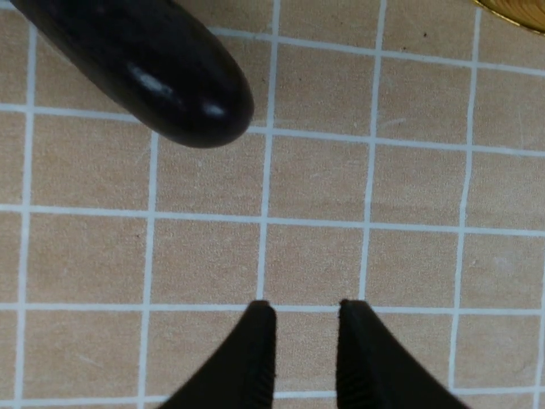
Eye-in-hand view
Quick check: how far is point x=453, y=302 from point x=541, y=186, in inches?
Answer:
2.9
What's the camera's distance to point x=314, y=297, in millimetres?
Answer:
233
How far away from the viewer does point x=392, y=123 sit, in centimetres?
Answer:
23.5
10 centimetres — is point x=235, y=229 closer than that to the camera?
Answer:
nope
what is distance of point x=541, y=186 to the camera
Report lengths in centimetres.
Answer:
24.9
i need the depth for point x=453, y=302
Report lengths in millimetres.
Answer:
245
